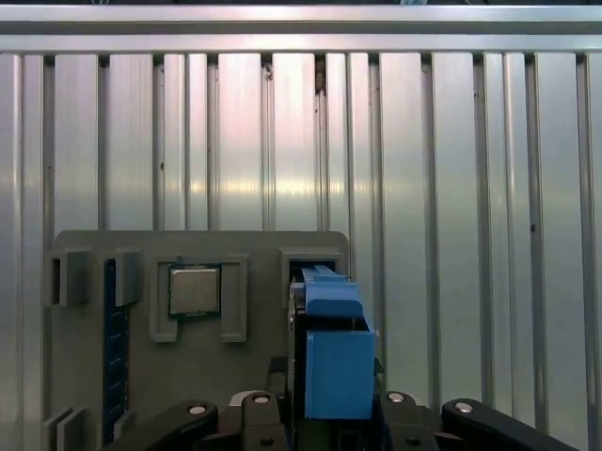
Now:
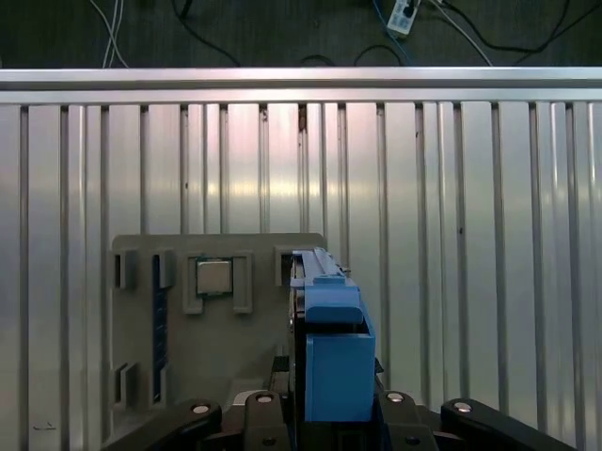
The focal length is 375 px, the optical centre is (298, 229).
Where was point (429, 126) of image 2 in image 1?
[492, 86]
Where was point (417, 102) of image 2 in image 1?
[475, 53]
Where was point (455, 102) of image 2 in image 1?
[527, 53]
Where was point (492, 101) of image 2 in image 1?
[577, 52]
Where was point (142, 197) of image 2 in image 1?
[99, 181]
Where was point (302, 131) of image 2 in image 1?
[319, 92]
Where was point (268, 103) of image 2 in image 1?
[273, 54]
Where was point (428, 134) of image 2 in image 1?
[491, 98]
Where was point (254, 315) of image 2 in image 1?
[249, 344]
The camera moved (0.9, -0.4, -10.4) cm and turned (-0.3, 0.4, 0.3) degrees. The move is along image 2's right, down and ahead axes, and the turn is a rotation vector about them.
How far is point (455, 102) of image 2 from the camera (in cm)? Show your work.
In image 1: (527, 53)
Lens distortion: small
Corrected for the turn = (527, 53) rotated by (0.3, -0.4, -0.3) degrees = (523, 50)
Disparity in x = 523 − 455 = 68 px
Pixels from centre = 523 − 298 = 225 px
Depth = (focal length × move right − pixels from centre × move ahead) / disparity = (375 × 0.9 − 225 × (-10.4)) / 68 = (337.5 − (-2340)) / 68 = 2677.5 / 68 = 39.4 cm
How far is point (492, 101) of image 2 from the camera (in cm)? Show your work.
In image 1: (577, 52)
Lens distortion: small
Corrected for the turn = (577, 52) rotated by (0.3, -0.4, -0.3) degrees = (573, 49)
Disparity in x = 573 − 492 = 81 px
Pixels from centre = 573 − 298 = 275 px
Depth = (focal length × move right − pixels from centre × move ahead) / disparity = (375 × 0.9 − 275 × (-10.4)) / 81 = (337.5 − (-2860)) / 81 = 3197.5 / 81 = 39.5 cm
